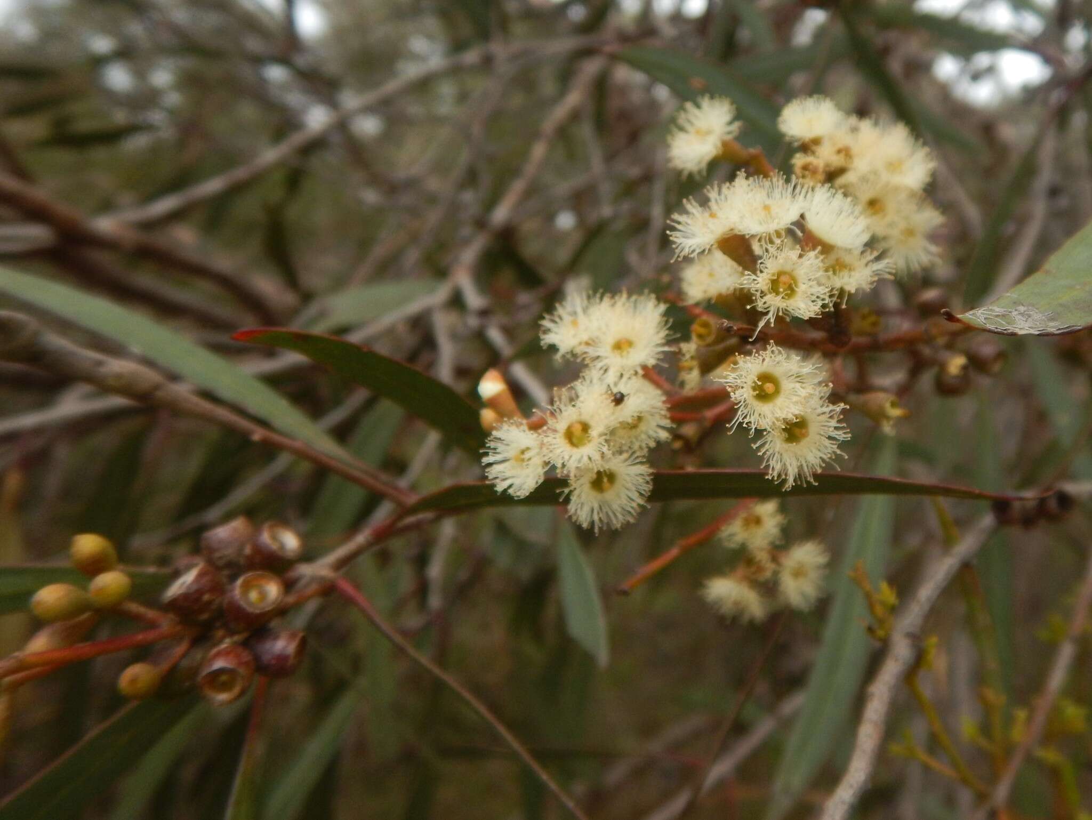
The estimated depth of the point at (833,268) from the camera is 0.113 m.
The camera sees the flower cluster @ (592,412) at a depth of 0.110 m.
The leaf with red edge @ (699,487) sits 0.110 m from the camera.
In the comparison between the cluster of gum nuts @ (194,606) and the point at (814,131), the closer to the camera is the cluster of gum nuts @ (194,606).
